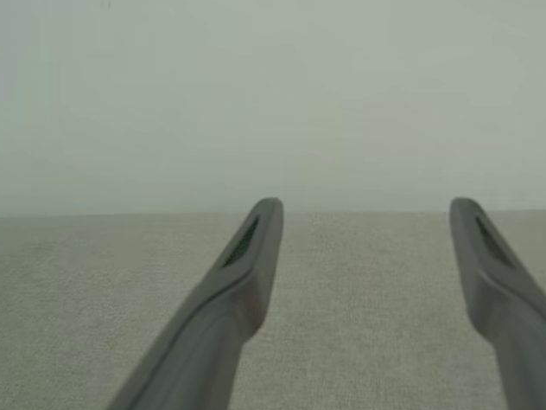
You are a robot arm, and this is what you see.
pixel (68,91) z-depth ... 72.6 cm
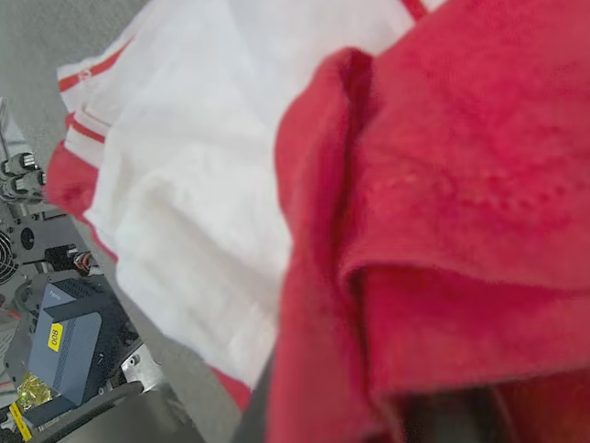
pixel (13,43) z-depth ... 18.3 cm
